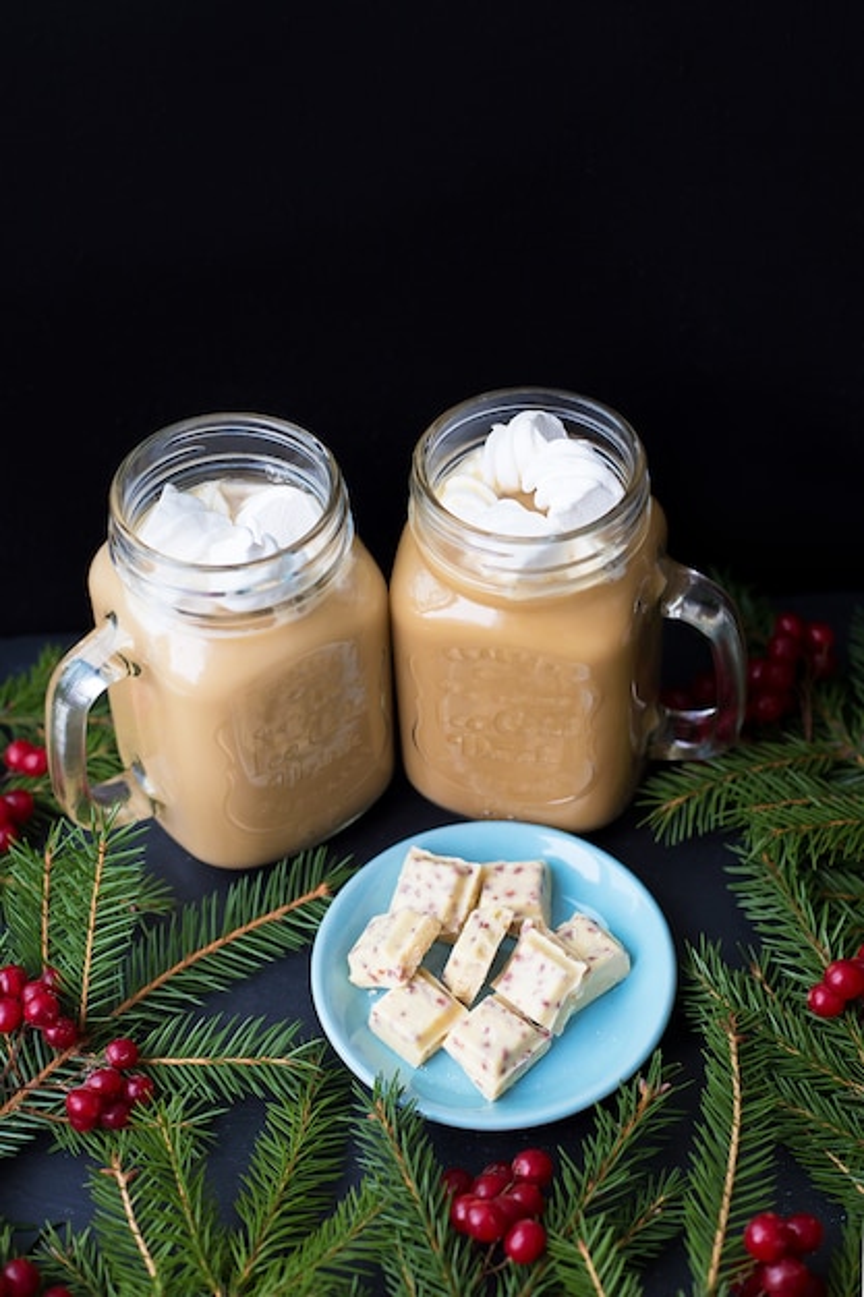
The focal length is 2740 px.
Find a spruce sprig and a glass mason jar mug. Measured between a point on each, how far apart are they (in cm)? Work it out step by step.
Spruce sprig: at (726, 1128), depth: about 79.7 cm
Glass mason jar mug: at (228, 647), depth: about 82.9 cm
Gap in the image plane: about 20.3 cm
Depth gap = 82.9 - 79.7 = 3.2 cm
Straight-line distance = sqrt(gap in the image plane^2 + depth gap^2) = sqrt(20.3^2 + 3.2^2) = 20.6 cm
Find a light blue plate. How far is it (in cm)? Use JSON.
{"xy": [585, 1036], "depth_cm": 83.6}
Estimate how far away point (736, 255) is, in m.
0.886
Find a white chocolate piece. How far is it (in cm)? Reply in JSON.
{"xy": [541, 978], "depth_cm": 82.9}
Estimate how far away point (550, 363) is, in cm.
91.4
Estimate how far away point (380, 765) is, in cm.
89.9
